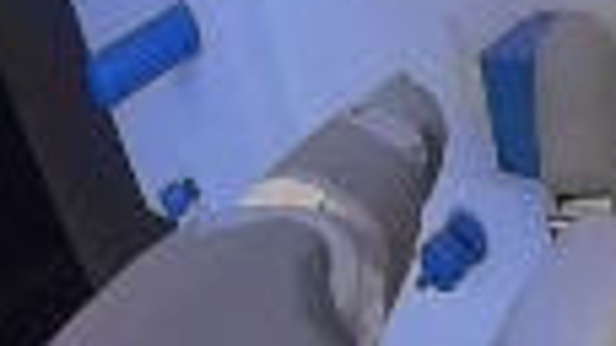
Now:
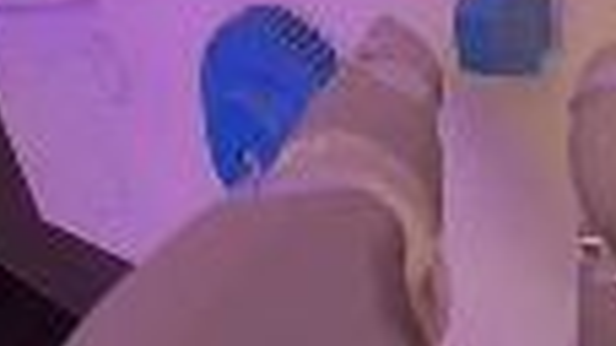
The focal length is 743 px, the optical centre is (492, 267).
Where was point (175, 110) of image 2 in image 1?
out of view
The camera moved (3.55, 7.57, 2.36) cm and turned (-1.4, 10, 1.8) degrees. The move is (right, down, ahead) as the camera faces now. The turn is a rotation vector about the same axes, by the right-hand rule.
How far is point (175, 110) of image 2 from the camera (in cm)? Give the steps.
Match in image 1: out of view, so can't triangulate
Depth by eye ≈ 24.8 cm
